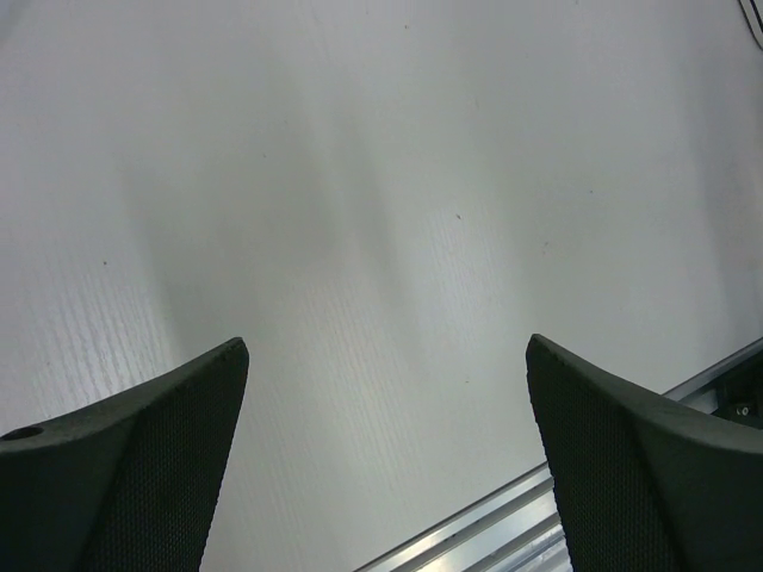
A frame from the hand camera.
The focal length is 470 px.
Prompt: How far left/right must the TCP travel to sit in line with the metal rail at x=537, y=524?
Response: right by 11.9cm

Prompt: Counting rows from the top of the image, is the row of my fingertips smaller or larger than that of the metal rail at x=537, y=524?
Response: smaller

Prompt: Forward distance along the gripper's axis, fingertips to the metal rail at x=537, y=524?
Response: about 0.8cm

